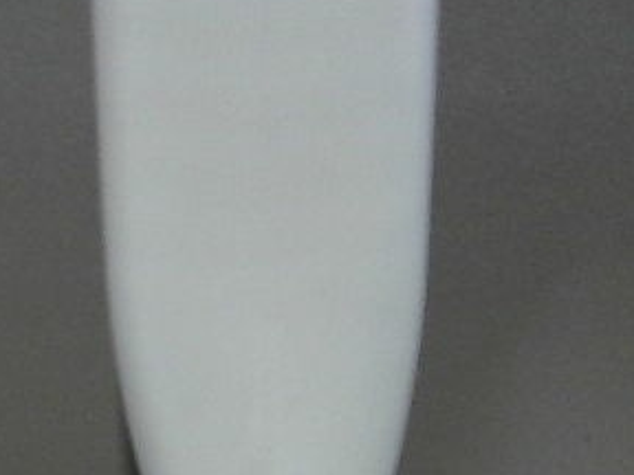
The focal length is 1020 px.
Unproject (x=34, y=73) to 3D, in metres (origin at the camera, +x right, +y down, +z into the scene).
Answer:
(-0.053, -0.031, 0.189)

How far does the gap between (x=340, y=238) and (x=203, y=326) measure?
2.0 cm

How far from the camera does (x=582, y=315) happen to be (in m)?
0.21

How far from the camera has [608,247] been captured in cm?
20.4

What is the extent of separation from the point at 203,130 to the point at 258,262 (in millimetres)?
18

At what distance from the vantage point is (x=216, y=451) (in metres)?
0.13

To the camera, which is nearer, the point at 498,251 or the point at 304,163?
the point at 304,163

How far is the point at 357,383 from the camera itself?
13.0cm

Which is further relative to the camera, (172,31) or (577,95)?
(577,95)

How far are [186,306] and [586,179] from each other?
10.2cm

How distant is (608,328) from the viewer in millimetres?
206

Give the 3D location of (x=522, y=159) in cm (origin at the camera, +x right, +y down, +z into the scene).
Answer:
(3.8, -1.4, 20.0)

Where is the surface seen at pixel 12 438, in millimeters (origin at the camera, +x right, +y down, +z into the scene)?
(-62, 41, 199)

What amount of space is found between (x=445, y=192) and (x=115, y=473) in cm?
8.6

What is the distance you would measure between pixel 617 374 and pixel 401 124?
0.10 m

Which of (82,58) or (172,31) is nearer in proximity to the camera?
(172,31)

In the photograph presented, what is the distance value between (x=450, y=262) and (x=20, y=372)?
0.09m

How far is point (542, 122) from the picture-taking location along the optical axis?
199 mm

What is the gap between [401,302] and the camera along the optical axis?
0.13 m

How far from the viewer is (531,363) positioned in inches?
8.11

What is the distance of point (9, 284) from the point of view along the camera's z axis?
195mm
